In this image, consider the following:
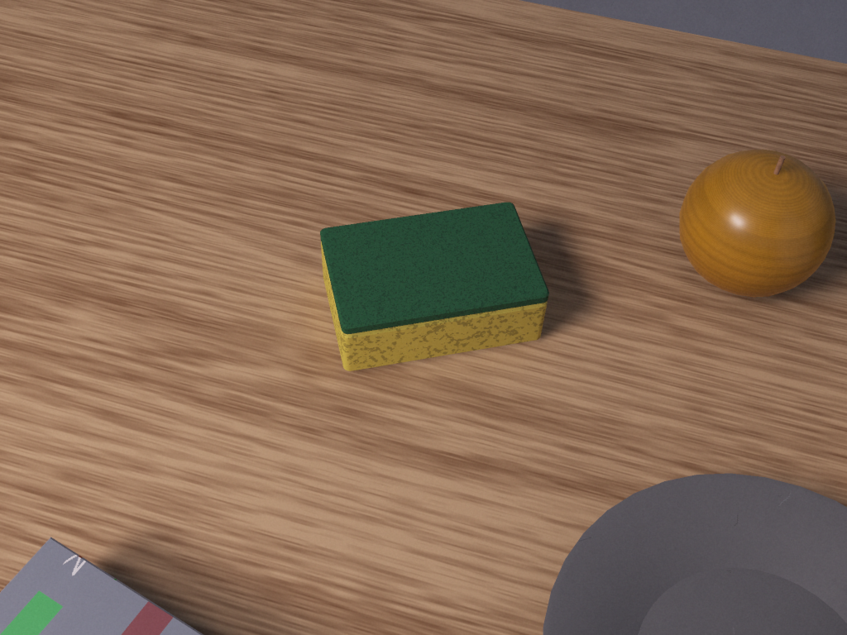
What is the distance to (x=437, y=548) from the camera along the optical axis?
430 millimetres

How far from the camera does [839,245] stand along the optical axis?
21.67 inches

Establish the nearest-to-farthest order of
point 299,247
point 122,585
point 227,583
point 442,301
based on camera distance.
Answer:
point 122,585
point 227,583
point 442,301
point 299,247

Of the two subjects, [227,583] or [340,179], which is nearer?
[227,583]

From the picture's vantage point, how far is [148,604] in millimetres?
374

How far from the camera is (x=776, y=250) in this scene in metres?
0.476

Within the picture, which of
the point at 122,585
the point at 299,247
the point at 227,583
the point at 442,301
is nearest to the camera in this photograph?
the point at 122,585

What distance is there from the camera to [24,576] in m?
0.380

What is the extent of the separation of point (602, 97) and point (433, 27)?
0.406ft

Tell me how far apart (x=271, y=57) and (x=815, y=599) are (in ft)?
1.444

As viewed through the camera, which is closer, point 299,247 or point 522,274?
point 522,274

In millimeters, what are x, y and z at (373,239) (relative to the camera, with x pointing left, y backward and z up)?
(24, -493, 38)

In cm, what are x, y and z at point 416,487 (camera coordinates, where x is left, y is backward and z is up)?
(0.3, -44.8, -7.5)

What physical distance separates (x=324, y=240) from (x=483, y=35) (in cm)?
23.9

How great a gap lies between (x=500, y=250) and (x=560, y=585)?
0.545ft

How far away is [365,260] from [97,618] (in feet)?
0.657

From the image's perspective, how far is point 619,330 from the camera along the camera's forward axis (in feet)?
1.667

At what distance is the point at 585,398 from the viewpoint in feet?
1.579

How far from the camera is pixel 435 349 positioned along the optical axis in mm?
487

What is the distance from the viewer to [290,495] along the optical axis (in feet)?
1.456

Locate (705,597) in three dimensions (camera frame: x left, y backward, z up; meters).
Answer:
(-0.116, -0.416, -0.115)

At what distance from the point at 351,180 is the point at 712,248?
20.3 centimetres
